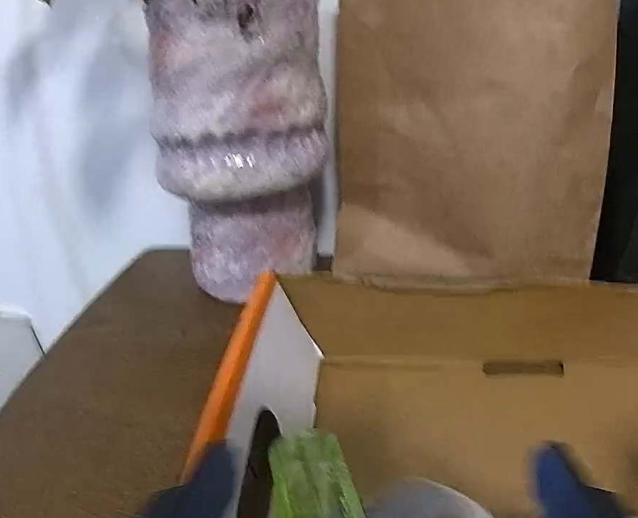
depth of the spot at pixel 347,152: 33 centimeters
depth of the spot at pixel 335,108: 33 centimeters
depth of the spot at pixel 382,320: 25 centimeters
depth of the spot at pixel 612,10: 22 centimeters
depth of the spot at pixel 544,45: 24 centimeters
